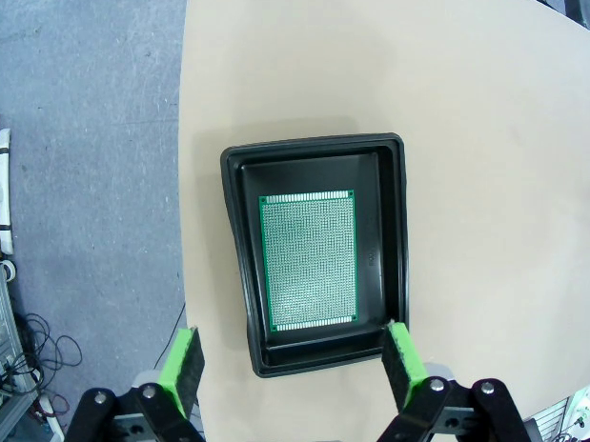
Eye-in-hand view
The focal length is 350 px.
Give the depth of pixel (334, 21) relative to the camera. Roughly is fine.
0.26 meters.

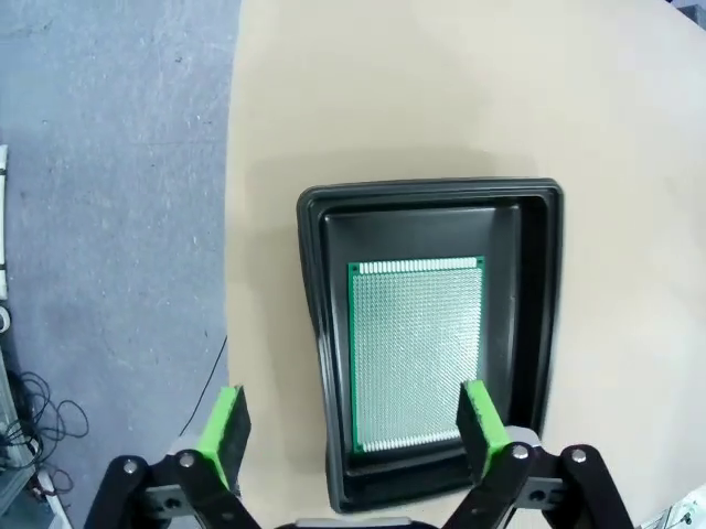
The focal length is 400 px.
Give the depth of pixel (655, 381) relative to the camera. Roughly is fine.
0.28 meters.

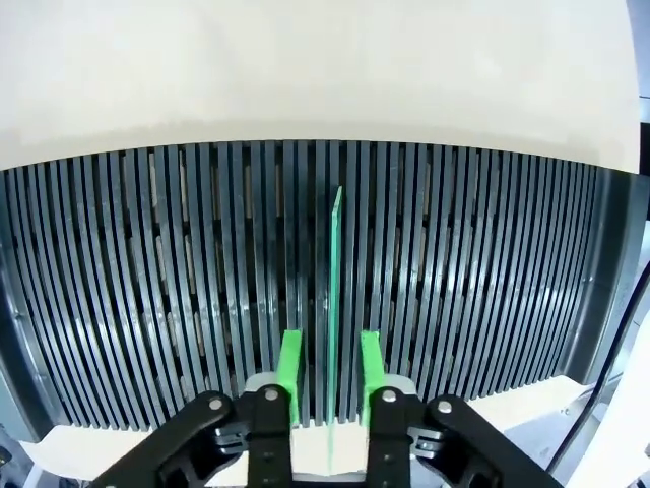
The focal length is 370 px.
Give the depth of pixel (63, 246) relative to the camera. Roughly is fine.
0.16 meters.

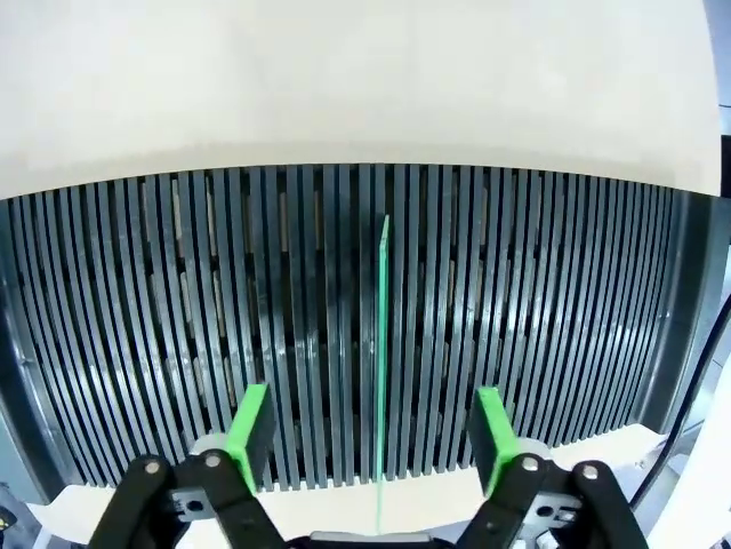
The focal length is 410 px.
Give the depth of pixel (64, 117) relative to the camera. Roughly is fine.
0.16 meters.

